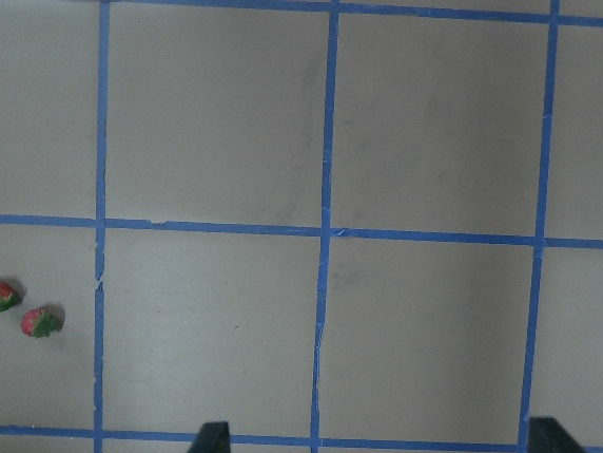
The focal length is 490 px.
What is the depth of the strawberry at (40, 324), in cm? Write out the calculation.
Actual size ≈ 2.9 cm
Endpoints: (40, 308), (40, 336)
Size in the image = 336 - 308 = 28 px
Depth = focal length * actual size / size in the image = 490 * 2.9 / 28 = 50.8 cm
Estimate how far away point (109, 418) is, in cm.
54.6
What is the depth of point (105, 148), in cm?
52.4
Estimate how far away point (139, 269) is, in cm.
53.5
